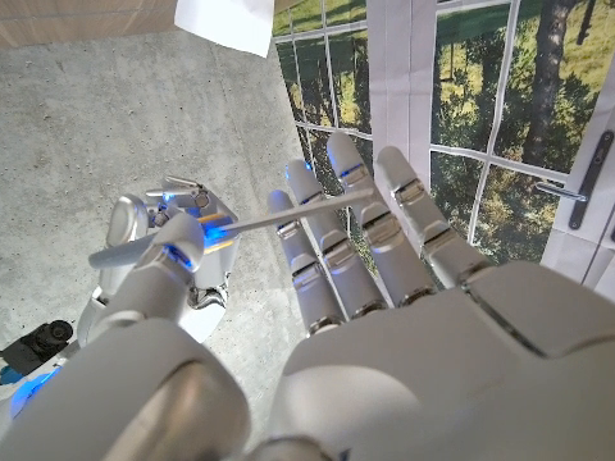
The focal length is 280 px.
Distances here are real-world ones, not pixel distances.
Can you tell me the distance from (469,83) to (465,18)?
82mm

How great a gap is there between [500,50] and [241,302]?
934 millimetres

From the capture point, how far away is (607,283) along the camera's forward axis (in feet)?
1.145

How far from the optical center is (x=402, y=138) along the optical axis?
57.9 centimetres

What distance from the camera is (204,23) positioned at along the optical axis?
0.836 ft

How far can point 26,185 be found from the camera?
2.118ft

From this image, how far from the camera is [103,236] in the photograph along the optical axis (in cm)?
74.2

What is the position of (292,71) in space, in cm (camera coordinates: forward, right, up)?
(79.5, -3.5, 40.0)

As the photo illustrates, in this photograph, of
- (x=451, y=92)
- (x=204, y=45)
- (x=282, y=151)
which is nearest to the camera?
(x=451, y=92)

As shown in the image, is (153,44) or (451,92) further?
(153,44)

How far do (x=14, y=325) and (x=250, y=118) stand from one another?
0.711 meters

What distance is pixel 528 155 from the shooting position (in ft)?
1.273

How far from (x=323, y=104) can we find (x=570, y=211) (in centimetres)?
57.4

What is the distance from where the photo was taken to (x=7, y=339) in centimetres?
69.5

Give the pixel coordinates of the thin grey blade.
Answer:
[292,217]

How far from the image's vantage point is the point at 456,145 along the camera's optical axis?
488 mm

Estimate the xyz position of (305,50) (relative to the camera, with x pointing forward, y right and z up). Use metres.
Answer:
(0.719, 0.000, 0.410)

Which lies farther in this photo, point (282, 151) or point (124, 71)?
point (282, 151)
